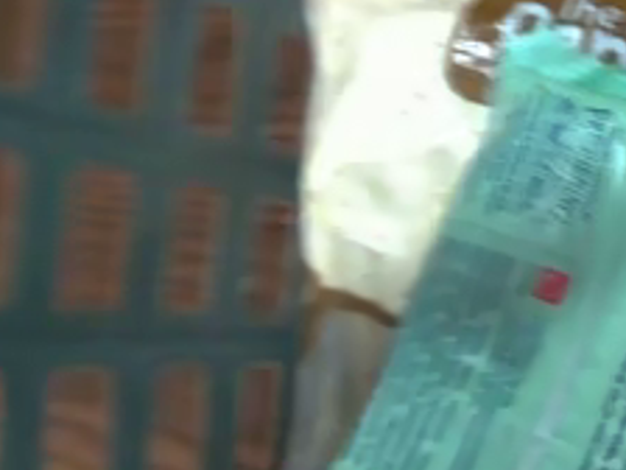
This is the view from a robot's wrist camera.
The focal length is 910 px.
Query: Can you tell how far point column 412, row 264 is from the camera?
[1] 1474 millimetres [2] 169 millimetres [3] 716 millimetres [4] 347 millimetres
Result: [2]
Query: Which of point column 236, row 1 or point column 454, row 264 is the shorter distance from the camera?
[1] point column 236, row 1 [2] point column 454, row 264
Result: [2]
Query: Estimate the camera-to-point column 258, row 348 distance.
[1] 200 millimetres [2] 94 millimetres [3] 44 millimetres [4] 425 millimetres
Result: [1]
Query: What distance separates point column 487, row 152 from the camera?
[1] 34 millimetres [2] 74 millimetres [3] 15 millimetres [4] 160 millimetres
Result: [4]
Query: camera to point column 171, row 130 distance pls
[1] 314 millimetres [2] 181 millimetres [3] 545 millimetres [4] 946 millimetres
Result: [2]
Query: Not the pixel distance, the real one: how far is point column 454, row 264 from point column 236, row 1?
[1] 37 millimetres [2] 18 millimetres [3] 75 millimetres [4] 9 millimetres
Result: [3]
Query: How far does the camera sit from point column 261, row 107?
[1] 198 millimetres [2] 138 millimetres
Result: [1]
